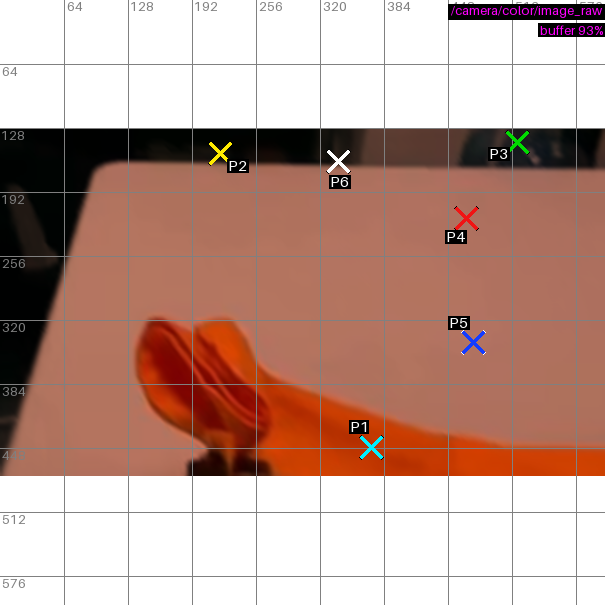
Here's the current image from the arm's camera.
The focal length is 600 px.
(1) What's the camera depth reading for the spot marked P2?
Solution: 78.0 inches
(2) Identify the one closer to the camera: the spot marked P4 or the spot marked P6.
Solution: the spot marked P4
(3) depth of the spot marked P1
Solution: 12.1 inches
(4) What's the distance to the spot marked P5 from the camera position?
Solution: 17.4 inches
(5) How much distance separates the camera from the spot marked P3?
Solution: 75.9 inches
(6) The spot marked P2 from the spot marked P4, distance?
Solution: 59.5 inches
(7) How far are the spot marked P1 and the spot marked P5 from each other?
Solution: 6.5 inches
